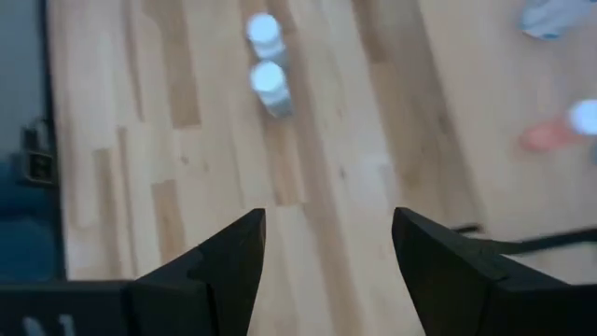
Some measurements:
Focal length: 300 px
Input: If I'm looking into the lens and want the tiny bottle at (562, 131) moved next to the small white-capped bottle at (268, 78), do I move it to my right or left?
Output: Right
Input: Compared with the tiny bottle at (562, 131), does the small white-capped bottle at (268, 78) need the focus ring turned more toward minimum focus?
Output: No
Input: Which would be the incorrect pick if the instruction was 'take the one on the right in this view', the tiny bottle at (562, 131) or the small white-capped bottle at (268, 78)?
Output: The small white-capped bottle
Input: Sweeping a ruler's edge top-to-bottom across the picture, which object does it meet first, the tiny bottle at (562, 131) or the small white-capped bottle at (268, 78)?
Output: The small white-capped bottle
